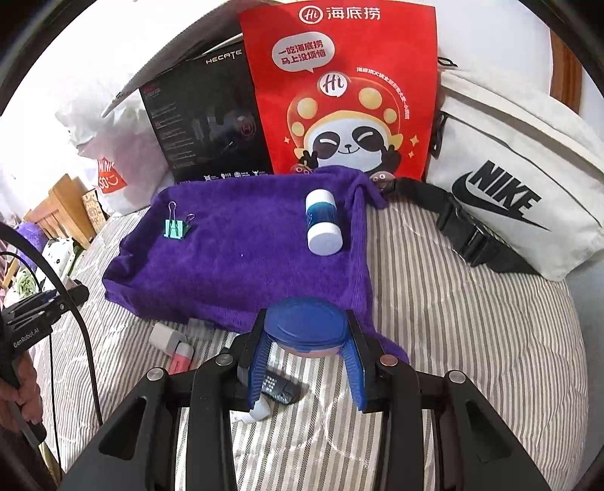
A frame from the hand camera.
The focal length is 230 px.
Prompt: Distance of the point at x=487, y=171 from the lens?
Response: 199 millimeters

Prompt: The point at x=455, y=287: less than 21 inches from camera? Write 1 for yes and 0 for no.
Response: 1

